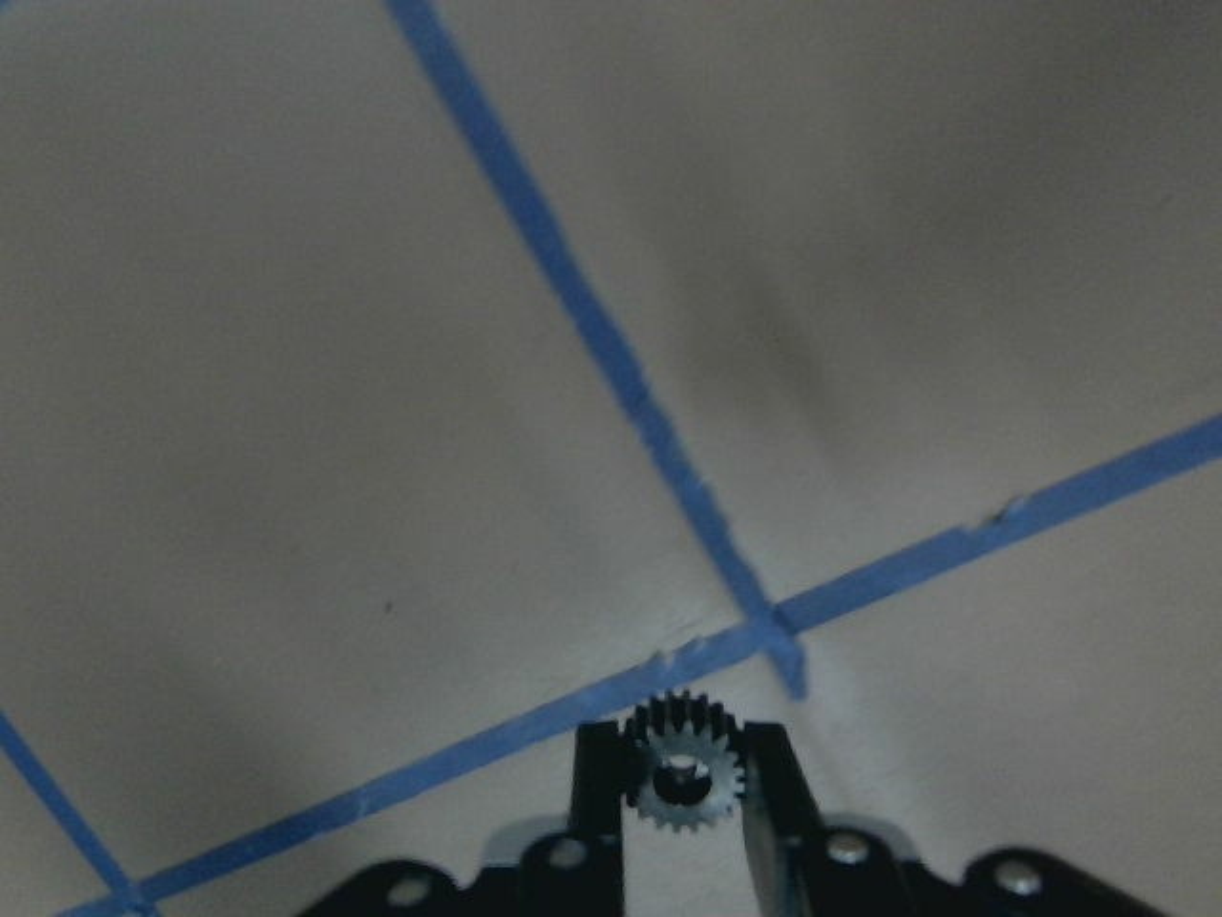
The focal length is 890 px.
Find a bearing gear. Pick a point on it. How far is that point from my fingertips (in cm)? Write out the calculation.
Where the fingertips would meet: at (680, 778), depth: about 16.0 cm
Bearing gear: at (690, 772), depth: about 14.4 cm
Forward = object depth - fingertip depth = 14.4 - 16.0 = -1.6 cm
Right of the fingertips: about 0.0 cm
Down from the fingertips: about -0.7 cm
Total distance = sqrt(forward^2 + right^2 + down^2) = sqrt((-1.6)^2 + 0.0^2 + (-0.7)^2) = 1.7 cm
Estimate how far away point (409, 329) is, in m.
0.226
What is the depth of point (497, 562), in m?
0.241
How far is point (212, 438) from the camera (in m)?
0.245
